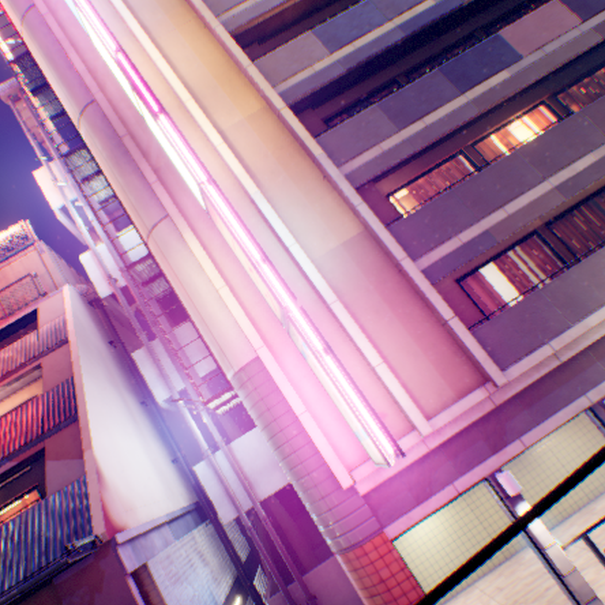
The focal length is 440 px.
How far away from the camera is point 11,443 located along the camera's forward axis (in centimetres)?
1068

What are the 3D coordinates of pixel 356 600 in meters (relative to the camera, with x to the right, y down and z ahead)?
(1.60, 8.99, 12.62)

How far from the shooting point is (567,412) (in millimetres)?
9823

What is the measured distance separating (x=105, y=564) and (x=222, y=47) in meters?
13.7

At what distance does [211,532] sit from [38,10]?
1786 centimetres

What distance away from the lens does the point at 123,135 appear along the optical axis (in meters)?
11.8

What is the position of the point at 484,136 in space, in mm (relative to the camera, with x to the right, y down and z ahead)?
(5244, -4771, 13869)

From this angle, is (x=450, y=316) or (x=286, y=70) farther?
(x=286, y=70)

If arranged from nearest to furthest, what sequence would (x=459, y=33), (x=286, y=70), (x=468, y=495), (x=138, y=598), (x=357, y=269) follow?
(x=138, y=598) → (x=357, y=269) → (x=286, y=70) → (x=459, y=33) → (x=468, y=495)

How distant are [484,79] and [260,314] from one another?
342 inches

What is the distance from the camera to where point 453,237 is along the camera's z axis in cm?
1104

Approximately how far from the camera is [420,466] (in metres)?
9.36

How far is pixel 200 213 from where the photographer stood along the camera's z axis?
37.4 ft

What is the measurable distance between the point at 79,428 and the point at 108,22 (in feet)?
40.1

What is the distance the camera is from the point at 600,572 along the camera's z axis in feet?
38.6

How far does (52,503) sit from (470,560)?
401 inches

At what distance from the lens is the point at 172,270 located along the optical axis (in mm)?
11118

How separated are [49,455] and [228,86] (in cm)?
1109

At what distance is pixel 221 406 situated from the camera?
12.2 metres

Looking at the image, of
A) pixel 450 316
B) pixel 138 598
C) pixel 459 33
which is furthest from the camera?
pixel 459 33

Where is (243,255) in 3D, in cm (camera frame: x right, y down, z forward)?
(-132, -98, 946)

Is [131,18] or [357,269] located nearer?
[357,269]

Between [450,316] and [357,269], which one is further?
[357,269]
